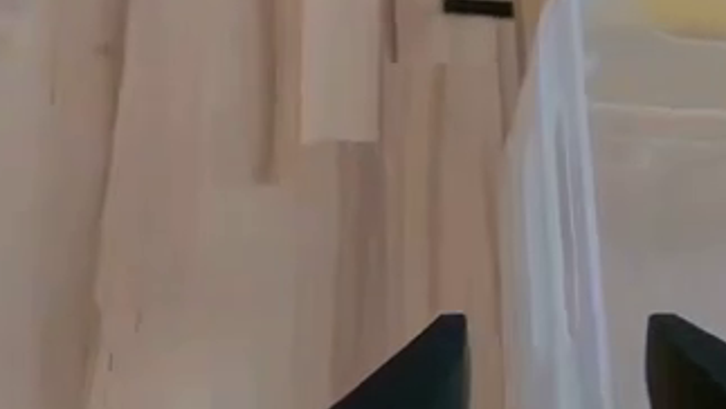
Question: What's the camera depth reading for the surface at <39, 77> in inches? Round it. Answer in JSON.
Answer: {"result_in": 16}

Question: What's the camera depth reading for the surface at <693, 243> in inches? Round it. Answer in JSON.
Answer: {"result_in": 10}

Question: What's the camera depth reading for the surface at <392, 407> in inches? Round it. Answer in JSON.
Answer: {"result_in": 3}

Question: What's the camera depth reading for the surface at <358, 239> in inches? Round it. Answer in JSON.
Answer: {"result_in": 16}

Question: What's the camera depth reading for the surface at <275, 383> in inches? Round it. Answer in JSON.
Answer: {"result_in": 15}

Question: What's the camera depth reading for the surface at <133, 374> in inches? Round it. Answer in JSON.
Answer: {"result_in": 15}

Question: The surface at <450, 401> is how far from the camera in inches? Round it. Answer in JSON.
Answer: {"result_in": 3}

Question: Based on this photo, what's the distance between the surface at <450, 401> and the surface at <39, 77> in inches? Round it. Answer in JSON.
Answer: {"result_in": 15}

